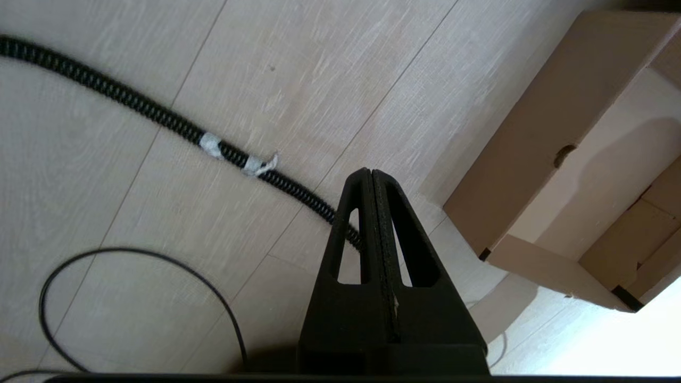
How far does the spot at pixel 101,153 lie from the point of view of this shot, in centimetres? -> 41.3 cm
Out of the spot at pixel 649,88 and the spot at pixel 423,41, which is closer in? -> the spot at pixel 423,41
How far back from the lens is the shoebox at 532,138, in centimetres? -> 40.4 cm
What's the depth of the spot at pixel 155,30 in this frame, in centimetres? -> 35.5 cm
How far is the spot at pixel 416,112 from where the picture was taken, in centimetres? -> 43.6 cm
